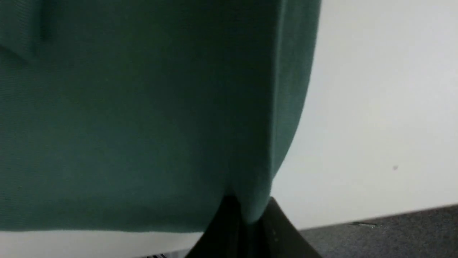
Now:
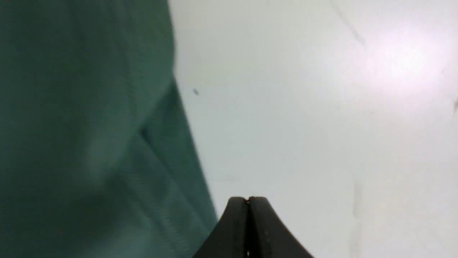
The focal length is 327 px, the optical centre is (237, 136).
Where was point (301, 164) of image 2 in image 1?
out of view
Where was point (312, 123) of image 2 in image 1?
out of view
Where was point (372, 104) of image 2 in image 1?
out of view
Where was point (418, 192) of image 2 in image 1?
out of view
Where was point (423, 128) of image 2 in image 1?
out of view
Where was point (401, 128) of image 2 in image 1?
out of view
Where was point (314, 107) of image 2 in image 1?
out of view
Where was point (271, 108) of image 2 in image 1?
out of view
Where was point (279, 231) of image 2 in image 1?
on the gripper
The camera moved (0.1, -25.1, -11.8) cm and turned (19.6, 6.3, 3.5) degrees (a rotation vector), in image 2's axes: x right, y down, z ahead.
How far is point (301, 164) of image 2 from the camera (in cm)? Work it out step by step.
Same point in image 1: out of view, so can't triangulate
Depth by eye ≈ 18.0 cm
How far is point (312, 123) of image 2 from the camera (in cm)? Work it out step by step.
Same point in image 1: out of view, so can't triangulate
Depth by eye ≈ 17.4 cm
